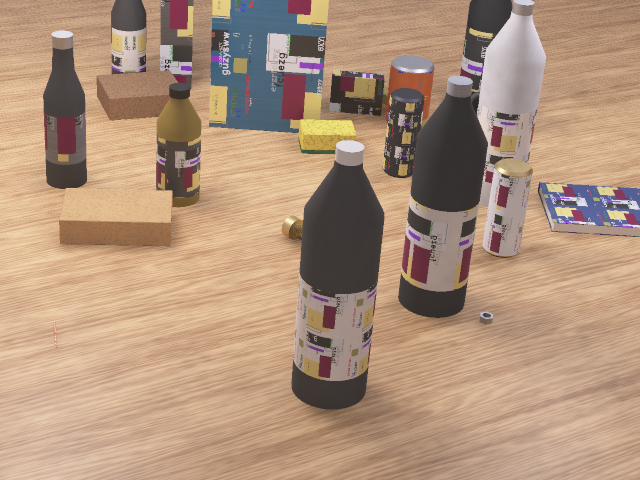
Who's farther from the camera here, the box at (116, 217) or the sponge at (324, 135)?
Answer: The sponge, I'd say.
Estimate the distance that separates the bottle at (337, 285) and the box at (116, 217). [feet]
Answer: roughly 1.6 ft
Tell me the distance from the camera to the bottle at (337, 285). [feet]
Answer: Depth: 4.5 ft.
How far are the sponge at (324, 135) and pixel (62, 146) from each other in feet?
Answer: It comes to 1.4 ft.
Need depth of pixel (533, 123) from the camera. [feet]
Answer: I'd say 6.1 ft.
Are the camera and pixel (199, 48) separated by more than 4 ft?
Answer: yep
